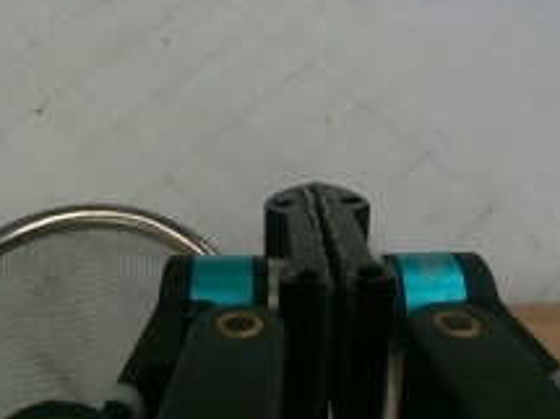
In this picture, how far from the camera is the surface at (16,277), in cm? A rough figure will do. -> 12 centimetres.
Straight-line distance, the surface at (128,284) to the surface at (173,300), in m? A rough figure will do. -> 0.05 metres.
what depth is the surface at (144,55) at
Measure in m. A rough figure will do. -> 0.15 metres.
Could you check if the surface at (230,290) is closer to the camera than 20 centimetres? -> Yep.
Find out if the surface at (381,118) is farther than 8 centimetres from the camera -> Yep.
